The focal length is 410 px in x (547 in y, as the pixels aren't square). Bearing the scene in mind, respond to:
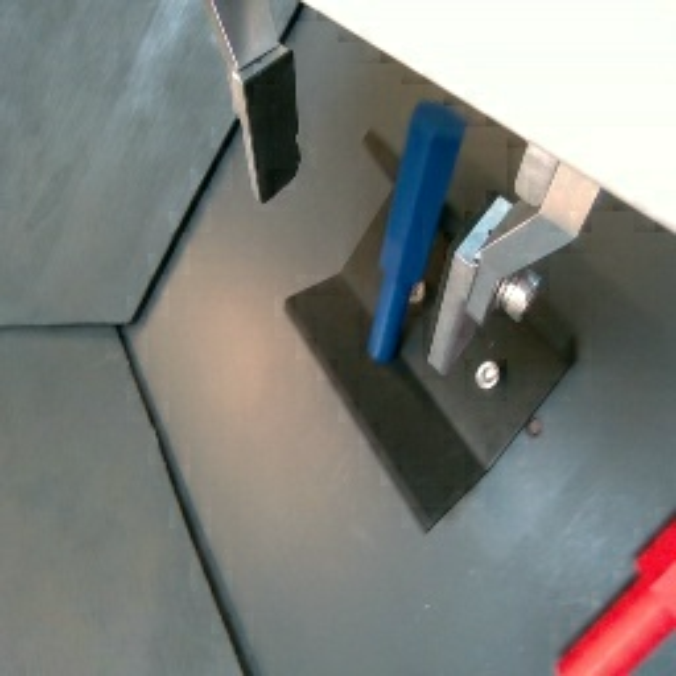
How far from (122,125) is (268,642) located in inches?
12.03

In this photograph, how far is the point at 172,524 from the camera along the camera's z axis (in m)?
0.296

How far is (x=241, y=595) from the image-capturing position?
0.271 metres

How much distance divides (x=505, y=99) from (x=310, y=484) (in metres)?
0.220

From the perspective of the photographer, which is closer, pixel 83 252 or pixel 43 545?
pixel 43 545

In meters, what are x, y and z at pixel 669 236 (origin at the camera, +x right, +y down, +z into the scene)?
(0.147, -0.033, 0.177)

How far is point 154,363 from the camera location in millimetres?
351

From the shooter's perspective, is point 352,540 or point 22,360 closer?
point 352,540

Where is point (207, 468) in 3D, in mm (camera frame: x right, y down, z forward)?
(-91, 73, 303)

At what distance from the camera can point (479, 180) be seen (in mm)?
225

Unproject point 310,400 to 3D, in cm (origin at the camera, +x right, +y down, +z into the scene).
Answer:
(-1.3, 3.0, 26.4)

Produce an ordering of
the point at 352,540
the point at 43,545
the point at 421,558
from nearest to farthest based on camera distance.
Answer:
the point at 421,558, the point at 352,540, the point at 43,545

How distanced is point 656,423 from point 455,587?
10.5 centimetres

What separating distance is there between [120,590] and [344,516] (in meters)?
0.158

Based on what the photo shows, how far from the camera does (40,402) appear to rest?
1.091 feet

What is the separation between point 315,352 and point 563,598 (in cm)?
14.3

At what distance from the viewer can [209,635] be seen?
26.3 cm

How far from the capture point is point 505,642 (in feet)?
0.621

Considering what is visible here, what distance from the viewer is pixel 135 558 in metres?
0.282

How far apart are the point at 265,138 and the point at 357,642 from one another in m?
0.200

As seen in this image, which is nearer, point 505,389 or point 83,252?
point 505,389

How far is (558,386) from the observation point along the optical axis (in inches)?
7.56

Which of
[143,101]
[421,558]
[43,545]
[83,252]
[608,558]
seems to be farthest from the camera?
[83,252]
